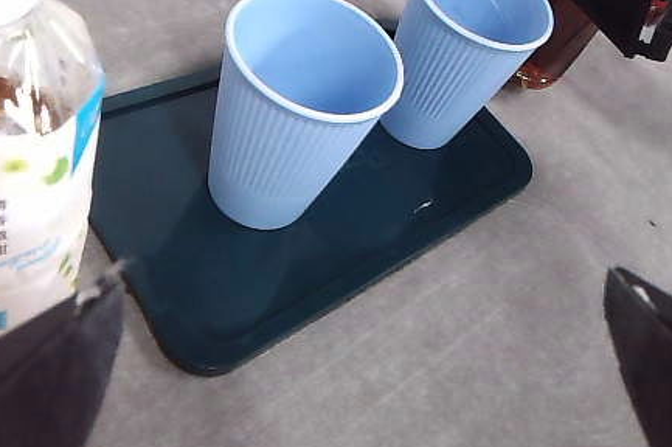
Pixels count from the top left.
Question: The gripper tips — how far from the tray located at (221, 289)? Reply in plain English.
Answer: Measured from the fingertips, the tray located at (221, 289) is 237 mm away.

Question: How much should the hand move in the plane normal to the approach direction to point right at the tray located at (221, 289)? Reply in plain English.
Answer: In the gripper frame, pointing the fingers straight at the tray located at (221, 289) calls for a shift of 71 mm left and 125 mm down.

